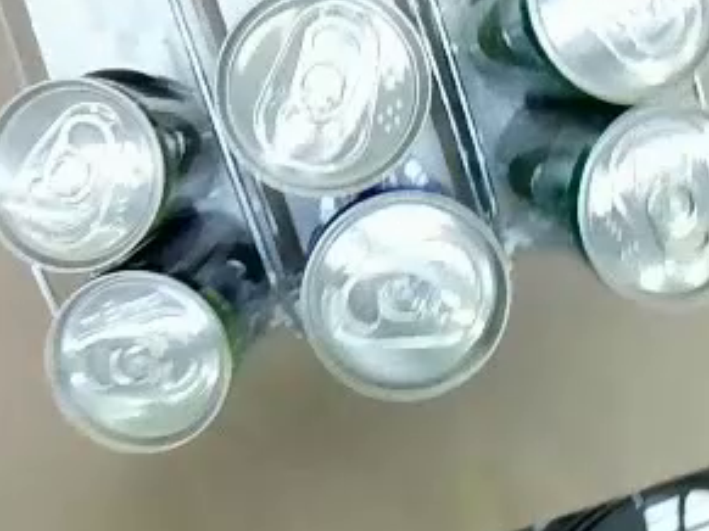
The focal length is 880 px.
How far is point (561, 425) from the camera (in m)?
0.383
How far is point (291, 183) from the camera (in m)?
0.206
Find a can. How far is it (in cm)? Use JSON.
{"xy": [322, 69], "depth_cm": 20.0}
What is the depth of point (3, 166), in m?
0.218
